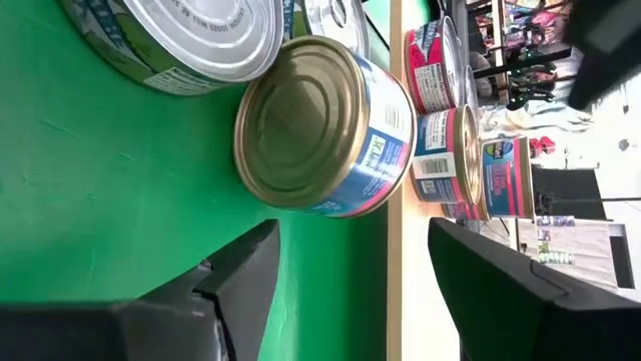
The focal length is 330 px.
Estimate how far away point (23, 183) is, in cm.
9.8
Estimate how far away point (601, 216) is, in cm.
261.4
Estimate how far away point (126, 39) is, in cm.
10.6
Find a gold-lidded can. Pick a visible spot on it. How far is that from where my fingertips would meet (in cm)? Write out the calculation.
Where the fingertips would meet: at (350, 234), depth ≈ 10.9 cm
Gold-lidded can: at (326, 130), depth ≈ 13.4 cm
Forward = object depth − fingertip depth = 13.4 − 10.9 = 2.5 cm
Right of the fingertips ≈ -0.8 cm
Down from the fingertips ≈ -3.8 cm
Total distance = √(forward² + right² + down²) = √(2.5² + (-0.8)² + (-3.8)²) = 4.6 cm
